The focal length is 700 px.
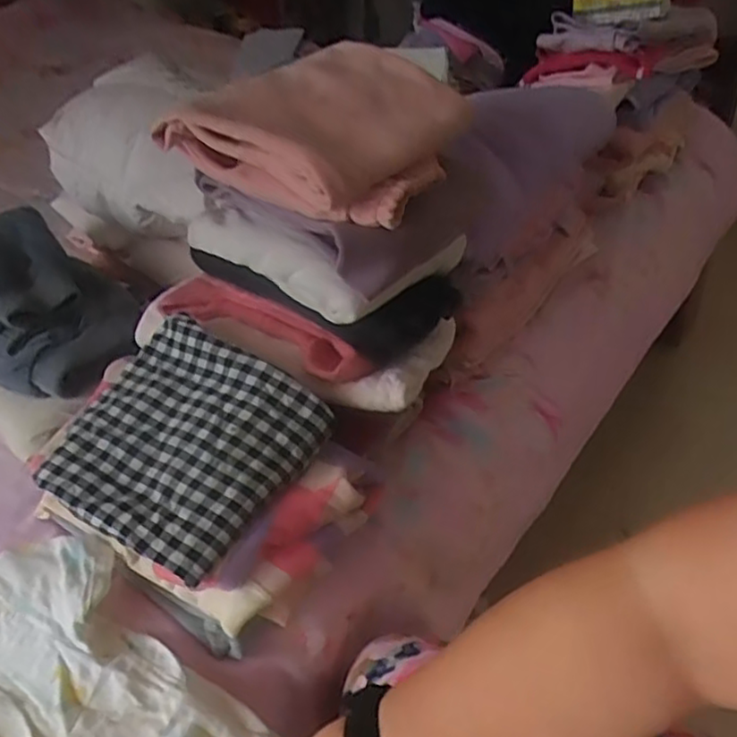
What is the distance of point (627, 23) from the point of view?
952mm

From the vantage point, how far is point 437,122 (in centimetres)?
56.0

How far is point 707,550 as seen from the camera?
279 millimetres

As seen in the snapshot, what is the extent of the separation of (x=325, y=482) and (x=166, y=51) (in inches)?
50.67

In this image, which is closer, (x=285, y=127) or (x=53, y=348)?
(x=285, y=127)

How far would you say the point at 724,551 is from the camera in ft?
0.91

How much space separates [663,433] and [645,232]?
3.651ft

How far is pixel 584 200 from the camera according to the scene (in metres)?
0.99

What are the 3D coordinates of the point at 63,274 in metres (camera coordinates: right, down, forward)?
(-0.333, -0.103, 0.762)

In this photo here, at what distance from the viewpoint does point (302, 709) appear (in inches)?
23.18

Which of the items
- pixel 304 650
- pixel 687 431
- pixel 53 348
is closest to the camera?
pixel 304 650

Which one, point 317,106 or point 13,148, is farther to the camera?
point 13,148

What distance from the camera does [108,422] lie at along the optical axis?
0.58 metres

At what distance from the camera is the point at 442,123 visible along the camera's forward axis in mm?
562

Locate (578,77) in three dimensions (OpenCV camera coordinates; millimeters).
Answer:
(302, -420, 1004)

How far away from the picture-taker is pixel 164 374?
0.61m

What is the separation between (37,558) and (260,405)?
22.7 cm

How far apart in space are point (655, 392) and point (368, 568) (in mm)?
1556

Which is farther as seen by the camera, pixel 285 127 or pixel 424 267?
pixel 424 267

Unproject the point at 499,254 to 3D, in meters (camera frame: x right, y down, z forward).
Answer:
(0.149, -0.130, 0.793)

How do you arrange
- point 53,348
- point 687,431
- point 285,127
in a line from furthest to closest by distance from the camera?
point 687,431
point 53,348
point 285,127

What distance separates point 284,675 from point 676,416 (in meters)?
1.75

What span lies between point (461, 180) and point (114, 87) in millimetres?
562
